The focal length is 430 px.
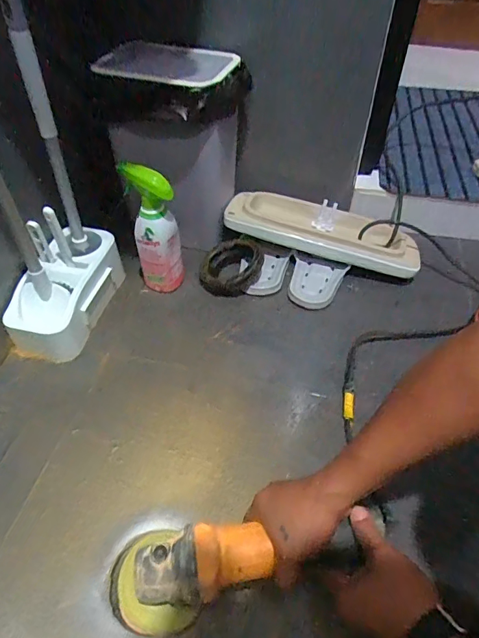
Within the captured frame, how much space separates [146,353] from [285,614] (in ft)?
1.31

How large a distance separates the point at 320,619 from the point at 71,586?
0.906 ft

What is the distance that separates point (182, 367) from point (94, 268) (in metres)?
0.22

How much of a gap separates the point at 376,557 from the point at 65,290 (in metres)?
0.54

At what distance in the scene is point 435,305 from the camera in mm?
780

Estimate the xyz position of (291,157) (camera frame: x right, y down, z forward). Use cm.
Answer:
(11.4, -35.5, 94.1)

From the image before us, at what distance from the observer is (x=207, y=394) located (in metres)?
0.65

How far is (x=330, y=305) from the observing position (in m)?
0.76

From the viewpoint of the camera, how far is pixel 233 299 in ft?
2.52

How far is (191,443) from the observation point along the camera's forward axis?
0.60m

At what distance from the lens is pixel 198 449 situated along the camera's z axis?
1.951ft

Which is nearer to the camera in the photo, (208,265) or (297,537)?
(297,537)

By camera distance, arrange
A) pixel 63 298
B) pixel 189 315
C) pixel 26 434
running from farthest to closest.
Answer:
1. pixel 189 315
2. pixel 63 298
3. pixel 26 434

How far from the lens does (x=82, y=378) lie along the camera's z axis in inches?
26.00

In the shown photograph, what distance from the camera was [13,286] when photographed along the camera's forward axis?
2.116 ft

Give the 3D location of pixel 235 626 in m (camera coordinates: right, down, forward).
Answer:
(-0.004, 0.323, 0.449)

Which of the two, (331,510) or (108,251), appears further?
(108,251)

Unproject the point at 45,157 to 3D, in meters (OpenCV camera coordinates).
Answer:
(-0.276, -0.229, 0.608)

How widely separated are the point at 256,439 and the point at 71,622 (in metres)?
0.29

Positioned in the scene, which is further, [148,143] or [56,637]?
[148,143]

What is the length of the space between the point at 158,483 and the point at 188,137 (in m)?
0.51

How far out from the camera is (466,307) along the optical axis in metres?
0.77

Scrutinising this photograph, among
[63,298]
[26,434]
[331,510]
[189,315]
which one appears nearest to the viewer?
[331,510]
